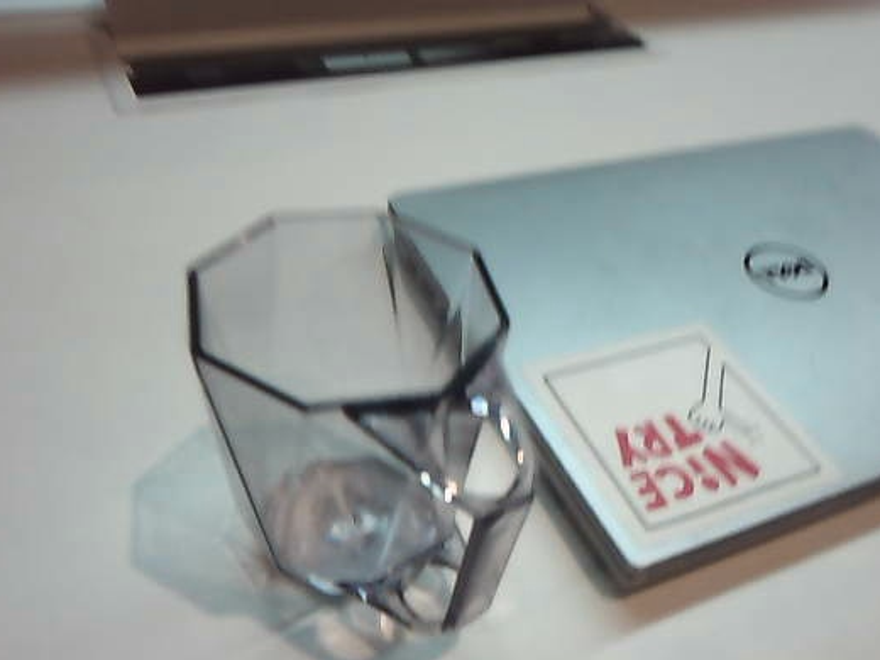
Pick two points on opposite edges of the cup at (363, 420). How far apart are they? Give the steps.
Real size: about 12.6 cm
Opposite edges: (328, 214), (398, 619)
Size in pixels = sqrt((398 - 328)^2 + (619 - 214)^2) = 411 px
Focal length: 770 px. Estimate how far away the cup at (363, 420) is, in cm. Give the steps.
Distance = focal length * real size / size in pixels = 770 * 12.6 / 411 = 23.6 cm
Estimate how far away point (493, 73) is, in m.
0.530
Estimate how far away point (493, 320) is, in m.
0.194
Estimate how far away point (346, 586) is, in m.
0.235
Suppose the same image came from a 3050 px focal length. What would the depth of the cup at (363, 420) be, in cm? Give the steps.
Distance = focal length * real size / size in pixels = 3050 * 12.6 / 411 = 93.5 cm
